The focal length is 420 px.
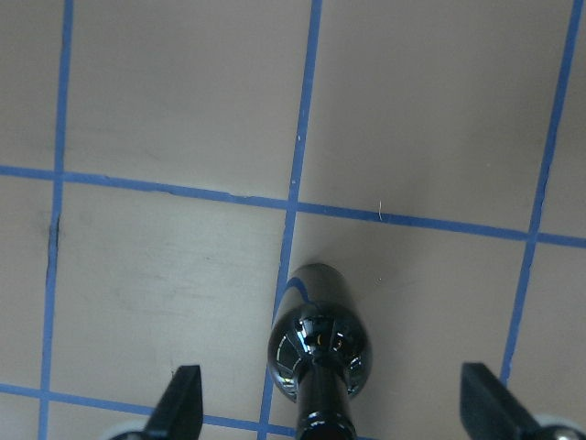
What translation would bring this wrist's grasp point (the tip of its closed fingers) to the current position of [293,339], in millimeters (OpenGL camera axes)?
(-14, -20, -115)

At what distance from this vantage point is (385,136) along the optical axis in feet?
1.37

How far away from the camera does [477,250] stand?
16.72 inches

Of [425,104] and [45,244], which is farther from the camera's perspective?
[45,244]

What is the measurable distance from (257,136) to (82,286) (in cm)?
24.2

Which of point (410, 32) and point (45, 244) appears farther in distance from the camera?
point (45, 244)

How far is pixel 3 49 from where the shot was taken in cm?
42.2

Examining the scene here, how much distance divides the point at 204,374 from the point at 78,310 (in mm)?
150

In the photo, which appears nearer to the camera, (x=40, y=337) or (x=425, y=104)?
(x=425, y=104)

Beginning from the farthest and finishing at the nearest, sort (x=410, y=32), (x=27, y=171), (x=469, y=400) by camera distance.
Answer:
(x=27, y=171)
(x=410, y=32)
(x=469, y=400)

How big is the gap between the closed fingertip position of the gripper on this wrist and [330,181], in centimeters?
28.1

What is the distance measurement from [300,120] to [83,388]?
0.37 metres

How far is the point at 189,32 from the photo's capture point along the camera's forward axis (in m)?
0.41

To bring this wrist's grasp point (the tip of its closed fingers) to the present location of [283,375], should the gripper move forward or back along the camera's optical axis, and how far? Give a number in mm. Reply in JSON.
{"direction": "forward", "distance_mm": 111}

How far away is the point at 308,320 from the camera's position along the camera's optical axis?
0.28 metres

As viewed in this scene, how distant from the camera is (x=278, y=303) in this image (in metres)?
0.44

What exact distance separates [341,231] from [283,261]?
6.7 cm

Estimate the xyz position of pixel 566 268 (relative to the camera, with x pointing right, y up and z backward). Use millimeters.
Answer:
(270, -49, -423)

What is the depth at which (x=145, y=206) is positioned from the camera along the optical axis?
0.43 metres

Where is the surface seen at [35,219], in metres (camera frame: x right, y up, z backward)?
(-0.272, 0.000, -0.439)

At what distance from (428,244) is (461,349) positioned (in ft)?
0.38

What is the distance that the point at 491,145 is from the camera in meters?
0.41

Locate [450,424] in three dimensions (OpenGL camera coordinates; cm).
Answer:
(16.2, -21.6, -44.5)

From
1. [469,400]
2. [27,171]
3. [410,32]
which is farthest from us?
[27,171]

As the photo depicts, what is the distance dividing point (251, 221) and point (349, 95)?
0.517 feet

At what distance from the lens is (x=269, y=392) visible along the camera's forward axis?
17.68 inches

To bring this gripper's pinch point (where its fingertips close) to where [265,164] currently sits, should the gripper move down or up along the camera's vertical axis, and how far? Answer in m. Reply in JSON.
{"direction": "up", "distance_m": 0.113}
